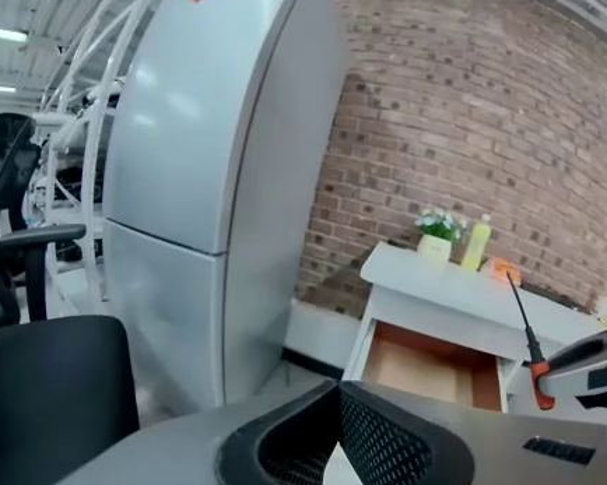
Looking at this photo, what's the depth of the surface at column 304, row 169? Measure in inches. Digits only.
27.8
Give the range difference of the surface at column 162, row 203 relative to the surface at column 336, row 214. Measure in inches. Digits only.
-18.6
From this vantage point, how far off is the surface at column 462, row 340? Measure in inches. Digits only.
10.6
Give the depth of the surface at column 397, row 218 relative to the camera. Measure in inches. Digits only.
31.8
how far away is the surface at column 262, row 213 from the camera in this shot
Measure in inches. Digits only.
21.3
